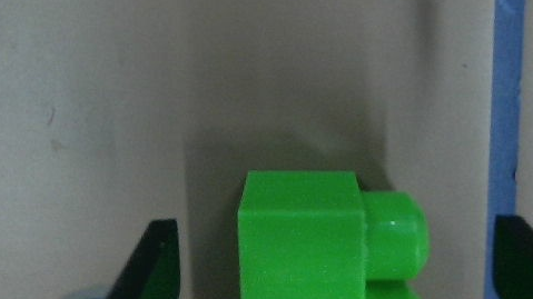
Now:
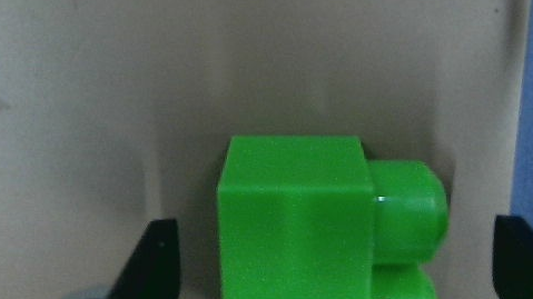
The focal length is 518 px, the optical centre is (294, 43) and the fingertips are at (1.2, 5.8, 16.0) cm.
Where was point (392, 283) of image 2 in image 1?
out of view
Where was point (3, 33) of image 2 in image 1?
[62, 86]
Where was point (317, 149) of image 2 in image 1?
[319, 182]
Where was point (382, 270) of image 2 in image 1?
[374, 286]
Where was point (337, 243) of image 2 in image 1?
[335, 261]
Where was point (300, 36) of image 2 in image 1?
[303, 88]
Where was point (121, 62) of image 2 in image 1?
[158, 110]
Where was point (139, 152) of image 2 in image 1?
[171, 184]
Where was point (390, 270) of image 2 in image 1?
[381, 287]
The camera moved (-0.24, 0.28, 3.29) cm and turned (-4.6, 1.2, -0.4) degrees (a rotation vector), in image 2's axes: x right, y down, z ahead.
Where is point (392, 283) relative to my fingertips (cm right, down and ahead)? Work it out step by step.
Match in image 1: out of view, so can't triangulate
Depth: about 14.2 cm
Right of the camera = (x - centre x) * depth / focal length = (392 - 294) * 14.2 / 518 = 2.7 cm
Down from the camera = (y - centre y) * depth / focal length = (283 - 43) * 14.2 / 518 = 6.6 cm
From the fingertips = (right, down, depth) - fingertips = (2.7, 6.6, 14.2) - (1.2, 5.8, 16.0) = (1.5, 0.8, -1.8) cm
If I closed now, would that point be between the fingertips? yes
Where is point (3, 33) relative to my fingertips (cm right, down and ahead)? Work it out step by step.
Match in image 1: (62, 86)
Lens distortion: small
Corrected for the turn = (62, 86) rotated by (4.6, -1.2, 0.4) degrees = (49, 43)
Disparity in x = 49 - 3 = 46 px
Pixels from centre = 49 - 294 = -245 px
Depth = (focal length * move right - pixels from centre * move ahead) / disparity = (518 * (-0.24) - (-245) * 3.29) / 46 = (-124.32 - (-806.05)) / 46 = 681.73 / 46 = 14.8 cm
Right of the camera = (x - centre x) * depth / focal length = (3 - 294) * 14.8 / 518 = -8.3 cm
Down from the camera = (y - centre y) * depth / focal length = (33 - 43) * 14.8 / 518 = -0.3 cm
From the fingertips = (right, down, depth) - fingertips = (-8.3, -0.3, 14.8) - (1.2, 5.8, 16.0) = (-9.5, -6.1, -1.2) cm
If I closed now, would that point be between the fingertips? no
